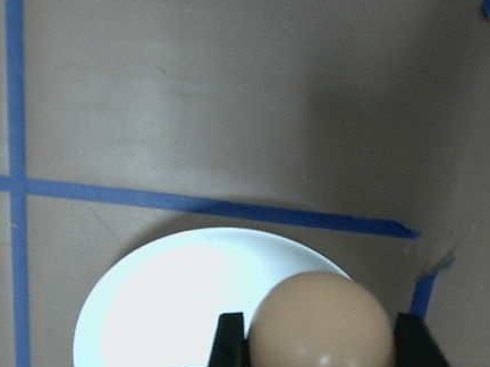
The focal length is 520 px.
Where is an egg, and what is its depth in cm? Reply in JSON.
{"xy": [322, 352], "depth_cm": 12.8}
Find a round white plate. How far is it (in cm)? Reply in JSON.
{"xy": [162, 321], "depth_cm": 30.9}
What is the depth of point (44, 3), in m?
0.267
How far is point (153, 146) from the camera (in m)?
0.285
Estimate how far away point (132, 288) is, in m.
0.302
